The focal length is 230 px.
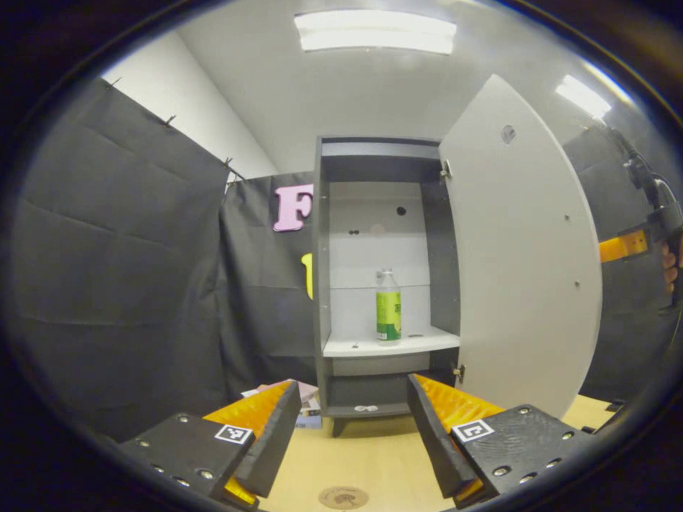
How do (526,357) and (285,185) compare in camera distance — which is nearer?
(526,357)

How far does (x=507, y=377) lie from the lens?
27.8 cm

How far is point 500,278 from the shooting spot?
35.8 centimetres

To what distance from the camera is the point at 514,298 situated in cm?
30.9

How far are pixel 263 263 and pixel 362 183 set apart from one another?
698 mm

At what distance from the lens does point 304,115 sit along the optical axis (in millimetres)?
2138

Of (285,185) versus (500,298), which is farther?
(285,185)

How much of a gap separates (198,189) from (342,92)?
1805 mm

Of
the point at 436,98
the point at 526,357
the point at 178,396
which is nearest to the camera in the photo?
the point at 526,357

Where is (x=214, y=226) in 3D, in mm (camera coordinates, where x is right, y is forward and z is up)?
(-749, 1197, 199)

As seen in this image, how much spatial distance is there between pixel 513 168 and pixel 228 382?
1.52 metres

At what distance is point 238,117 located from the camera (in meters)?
2.00

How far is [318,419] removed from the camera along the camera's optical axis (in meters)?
0.55

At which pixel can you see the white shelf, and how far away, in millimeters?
(391, 345), 538 millimeters

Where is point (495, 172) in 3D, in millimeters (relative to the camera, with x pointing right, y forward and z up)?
(299, 348, 187)

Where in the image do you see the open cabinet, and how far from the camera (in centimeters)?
(383,278), 58.7 centimeters

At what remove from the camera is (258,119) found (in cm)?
212.1

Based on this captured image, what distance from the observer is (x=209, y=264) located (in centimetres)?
108.4

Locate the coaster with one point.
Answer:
[343,497]

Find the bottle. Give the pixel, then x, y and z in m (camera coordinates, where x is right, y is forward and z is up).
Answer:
(388,306), at (0.119, 0.554, -0.143)

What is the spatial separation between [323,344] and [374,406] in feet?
0.84
